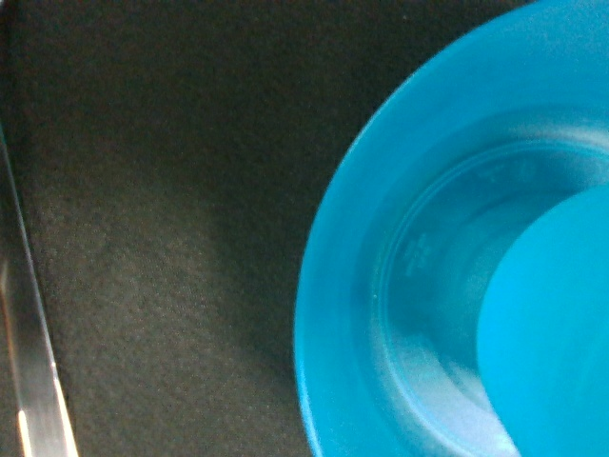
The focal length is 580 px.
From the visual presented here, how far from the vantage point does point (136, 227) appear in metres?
0.15

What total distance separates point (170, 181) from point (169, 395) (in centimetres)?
5.4

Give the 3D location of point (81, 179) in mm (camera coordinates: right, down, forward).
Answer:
(-57, -13, 148)

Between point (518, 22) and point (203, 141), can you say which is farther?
point (203, 141)

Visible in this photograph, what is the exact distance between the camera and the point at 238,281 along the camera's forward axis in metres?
0.15

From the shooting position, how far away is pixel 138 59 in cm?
14.8

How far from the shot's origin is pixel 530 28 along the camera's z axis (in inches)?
4.10

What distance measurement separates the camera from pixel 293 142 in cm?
14.7

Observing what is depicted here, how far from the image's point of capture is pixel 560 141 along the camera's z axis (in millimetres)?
142

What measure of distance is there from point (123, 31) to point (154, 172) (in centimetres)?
3.6

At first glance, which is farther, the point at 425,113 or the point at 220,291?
the point at 220,291

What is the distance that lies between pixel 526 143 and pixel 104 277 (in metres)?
0.11

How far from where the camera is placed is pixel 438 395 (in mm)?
144

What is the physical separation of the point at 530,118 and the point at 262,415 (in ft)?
0.32

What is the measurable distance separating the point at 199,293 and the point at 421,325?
5.6 centimetres

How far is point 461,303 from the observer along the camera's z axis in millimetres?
144

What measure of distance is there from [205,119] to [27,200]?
49 mm

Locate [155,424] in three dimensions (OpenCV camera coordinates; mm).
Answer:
(-38, 49, 147)

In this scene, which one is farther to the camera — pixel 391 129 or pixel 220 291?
pixel 220 291

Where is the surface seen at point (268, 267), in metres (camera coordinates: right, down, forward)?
(-0.009, 0.010, 0.147)

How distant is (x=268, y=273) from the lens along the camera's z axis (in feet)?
0.48
